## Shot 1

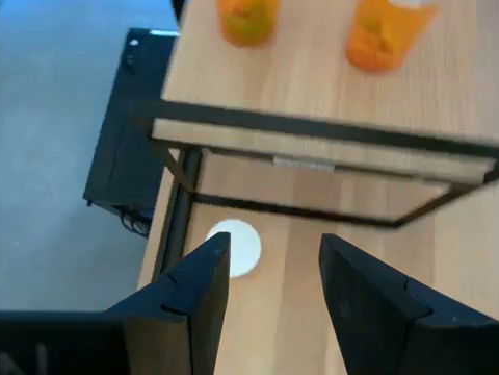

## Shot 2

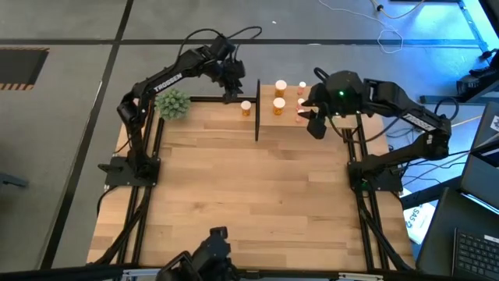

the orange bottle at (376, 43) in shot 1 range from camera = 0.197 meters.
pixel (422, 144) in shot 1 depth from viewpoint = 0.171 meters.
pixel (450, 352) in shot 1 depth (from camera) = 0.048 meters.
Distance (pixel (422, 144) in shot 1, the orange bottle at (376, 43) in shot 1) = 0.069 meters.
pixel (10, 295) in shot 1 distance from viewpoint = 1.067 meters.
